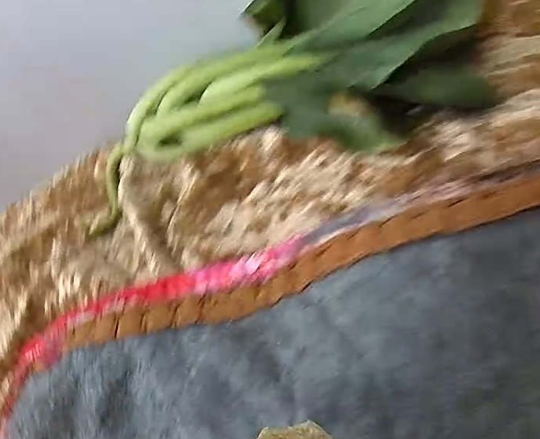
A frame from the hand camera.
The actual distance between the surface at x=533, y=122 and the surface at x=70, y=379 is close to 9.6 inches.
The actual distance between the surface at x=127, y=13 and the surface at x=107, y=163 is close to 4.0 inches.
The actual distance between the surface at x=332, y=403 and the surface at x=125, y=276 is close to 5.4 inches.
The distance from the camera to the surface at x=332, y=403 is 6.1 inches.
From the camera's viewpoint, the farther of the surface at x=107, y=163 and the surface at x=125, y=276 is the surface at x=107, y=163.
